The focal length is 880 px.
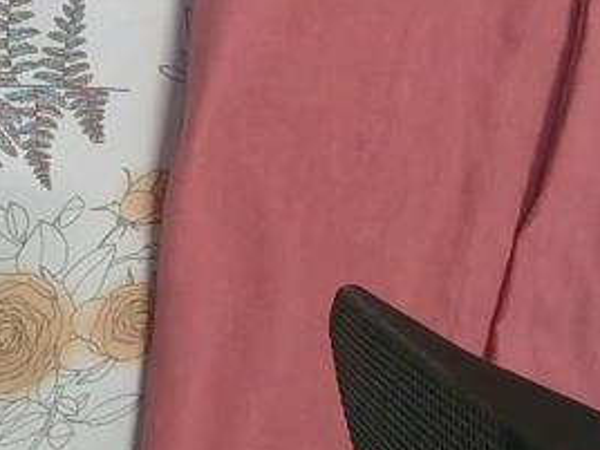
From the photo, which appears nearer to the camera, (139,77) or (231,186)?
(139,77)

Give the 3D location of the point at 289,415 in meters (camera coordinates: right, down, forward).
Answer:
(-0.005, 0.067, 0.317)

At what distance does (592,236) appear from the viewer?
390 mm

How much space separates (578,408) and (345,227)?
8.13 inches

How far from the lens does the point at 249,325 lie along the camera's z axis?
0.291 metres

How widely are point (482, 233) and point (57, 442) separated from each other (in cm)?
17.9

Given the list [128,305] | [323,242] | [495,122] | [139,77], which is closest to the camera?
[139,77]

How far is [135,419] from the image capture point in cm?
28.1

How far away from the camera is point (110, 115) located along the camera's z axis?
23.8 cm

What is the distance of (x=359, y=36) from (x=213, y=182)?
6.5cm

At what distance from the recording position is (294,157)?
0.280 m

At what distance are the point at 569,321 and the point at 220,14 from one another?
0.230 m

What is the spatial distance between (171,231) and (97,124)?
4.2 centimetres

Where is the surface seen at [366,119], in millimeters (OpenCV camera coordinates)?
(20, -34, 293)

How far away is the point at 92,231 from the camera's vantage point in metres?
0.247

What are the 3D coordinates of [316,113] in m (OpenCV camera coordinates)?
(0.004, -0.035, 0.279)

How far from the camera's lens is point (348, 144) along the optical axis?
0.958 feet

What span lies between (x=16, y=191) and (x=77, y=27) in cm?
4.7

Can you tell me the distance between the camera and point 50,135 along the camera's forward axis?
0.228 m

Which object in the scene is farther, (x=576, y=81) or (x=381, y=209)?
(x=576, y=81)

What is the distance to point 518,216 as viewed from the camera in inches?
14.21

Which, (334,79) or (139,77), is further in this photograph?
(334,79)

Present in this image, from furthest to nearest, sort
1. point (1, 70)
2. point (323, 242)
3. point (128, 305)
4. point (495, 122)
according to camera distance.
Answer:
point (495, 122)
point (323, 242)
point (128, 305)
point (1, 70)
